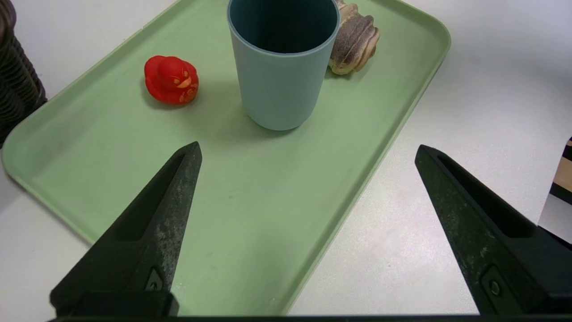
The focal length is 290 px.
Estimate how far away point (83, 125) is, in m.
0.26
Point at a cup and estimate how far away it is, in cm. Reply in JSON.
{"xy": [282, 67], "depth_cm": 17.6}
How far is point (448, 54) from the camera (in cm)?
31.5
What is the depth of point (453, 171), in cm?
10.0
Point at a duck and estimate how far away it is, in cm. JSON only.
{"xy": [170, 79], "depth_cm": 24.0}
